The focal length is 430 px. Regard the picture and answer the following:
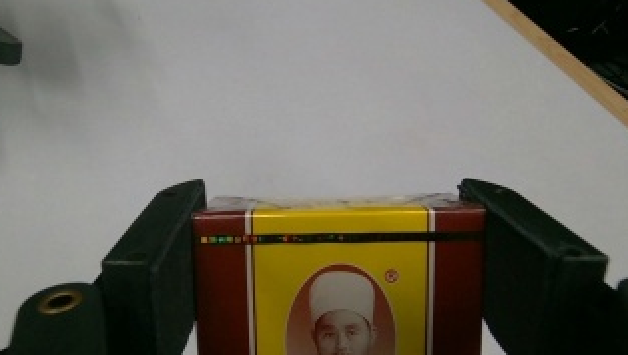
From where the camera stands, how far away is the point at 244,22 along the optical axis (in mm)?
372

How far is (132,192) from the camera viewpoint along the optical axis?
0.835 feet

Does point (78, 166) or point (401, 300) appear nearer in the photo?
point (401, 300)

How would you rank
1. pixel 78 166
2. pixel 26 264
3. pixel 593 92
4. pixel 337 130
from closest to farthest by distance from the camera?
1. pixel 26 264
2. pixel 78 166
3. pixel 337 130
4. pixel 593 92

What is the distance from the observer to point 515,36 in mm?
441

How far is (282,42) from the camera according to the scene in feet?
1.201

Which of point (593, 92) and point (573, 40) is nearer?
point (593, 92)

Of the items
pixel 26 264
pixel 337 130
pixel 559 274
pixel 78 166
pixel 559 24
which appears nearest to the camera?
pixel 559 274

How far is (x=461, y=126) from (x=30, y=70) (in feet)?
1.054

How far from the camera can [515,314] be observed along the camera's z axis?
77 millimetres

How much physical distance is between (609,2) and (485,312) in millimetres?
1795

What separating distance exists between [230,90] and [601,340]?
0.948 feet

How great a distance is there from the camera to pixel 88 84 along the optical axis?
0.298m

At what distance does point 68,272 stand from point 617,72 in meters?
2.007

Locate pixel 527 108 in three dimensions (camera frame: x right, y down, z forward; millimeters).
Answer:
(181, -58, 375)

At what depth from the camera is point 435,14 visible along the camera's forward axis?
0.439 metres

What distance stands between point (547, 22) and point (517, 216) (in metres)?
1.599

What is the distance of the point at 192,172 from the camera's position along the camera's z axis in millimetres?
271

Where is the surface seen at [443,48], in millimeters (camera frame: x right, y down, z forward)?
(119, -119, 405)

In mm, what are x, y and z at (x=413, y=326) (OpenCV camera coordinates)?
(19, 29, 85)

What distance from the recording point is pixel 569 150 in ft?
1.158

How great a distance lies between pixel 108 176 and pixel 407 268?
0.226 m
